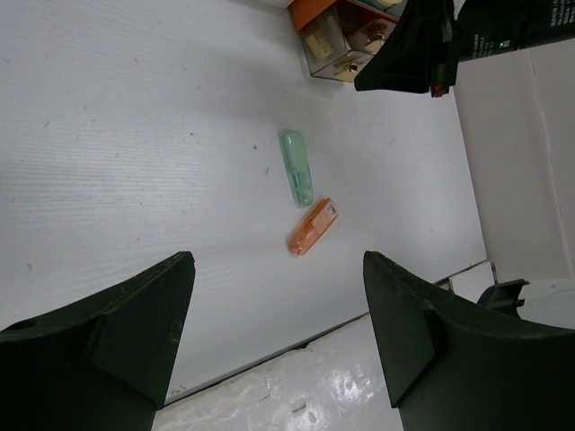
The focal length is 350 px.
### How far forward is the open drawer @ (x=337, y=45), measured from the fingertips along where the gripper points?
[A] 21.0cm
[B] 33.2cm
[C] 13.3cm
[B] 33.2cm

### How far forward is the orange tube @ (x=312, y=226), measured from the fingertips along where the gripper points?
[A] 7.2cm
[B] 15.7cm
[B] 15.7cm

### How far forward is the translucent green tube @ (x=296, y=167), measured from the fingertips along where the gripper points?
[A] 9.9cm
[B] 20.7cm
[B] 20.7cm

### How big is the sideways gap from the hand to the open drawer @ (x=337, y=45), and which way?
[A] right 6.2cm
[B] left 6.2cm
[A] right 6.2cm

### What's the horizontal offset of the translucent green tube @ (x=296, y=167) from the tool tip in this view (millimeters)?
Right 14mm

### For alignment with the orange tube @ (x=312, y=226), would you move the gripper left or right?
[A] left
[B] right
[B] right

